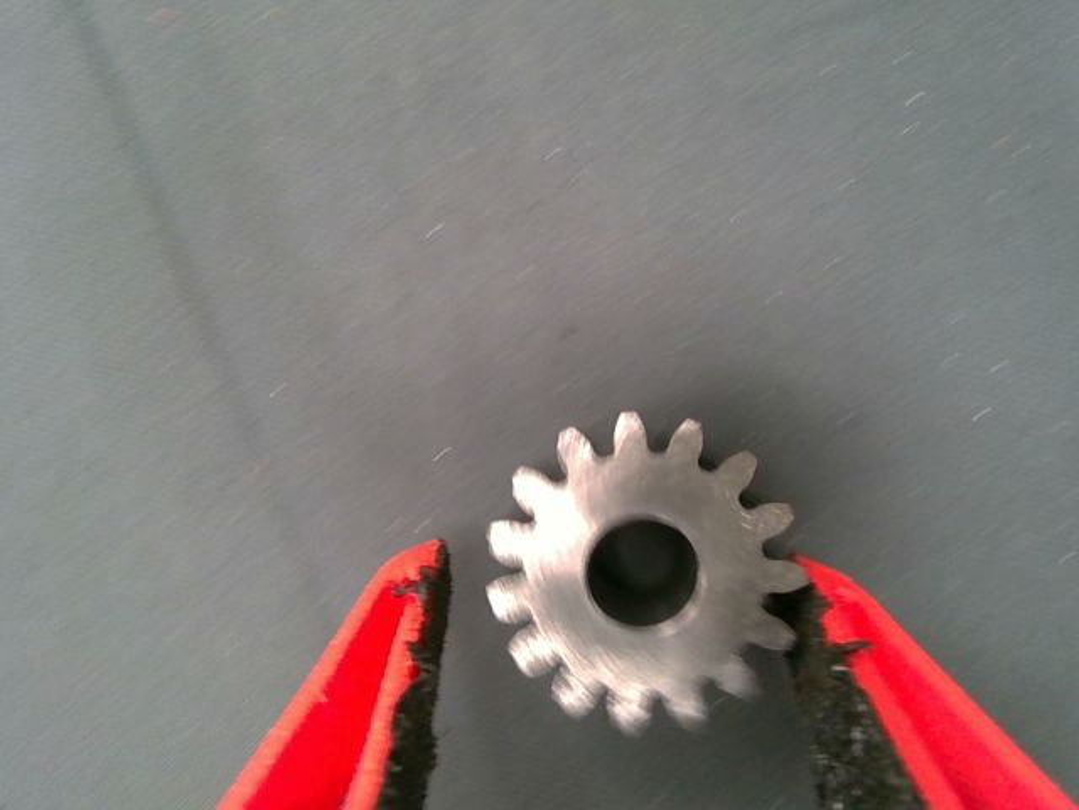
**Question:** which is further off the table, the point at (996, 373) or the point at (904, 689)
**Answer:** It's the point at (904, 689).

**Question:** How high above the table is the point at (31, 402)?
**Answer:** It's 0 inches up.

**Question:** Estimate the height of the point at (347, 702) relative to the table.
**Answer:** Its height is 2 inches.

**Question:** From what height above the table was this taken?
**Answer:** It's 4 inches up.

